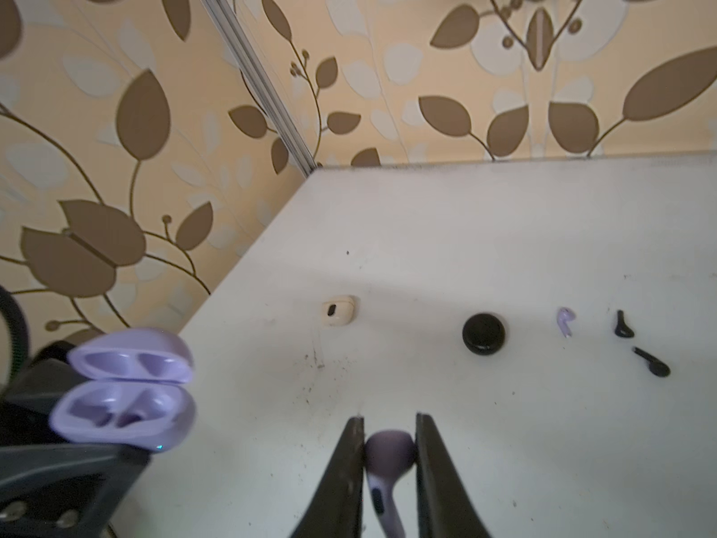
**Question:** Tell me how far into the scene the table near (553, 223) sits, measured from the camera.
**Answer:** About 0.413m.

**Question:** How far is point (201, 191) from me, looking through this camera?
**Answer:** About 0.689m.

**Question:** Using depth, how far is point (78, 232) from the table near (553, 223)?
**Answer:** About 0.756m.

**Question:** Which is farther out, point (451, 468) or point (709, 210)?
**Answer:** Point (709, 210).

**Question:** Depth-wise, which is further back, point (461, 518) or point (236, 496)?
**Answer:** Point (236, 496).

**Question:** distance from camera to point (510, 94)?
**Answer:** About 0.481m.

**Question:** Can you tell if point (78, 232) is more than 0.8m away from the camera? Answer yes or no.
**Answer:** No.

**Question:** Report the point-to-point distance between point (461, 518) and point (709, 210).
**Answer:** About 0.507m.

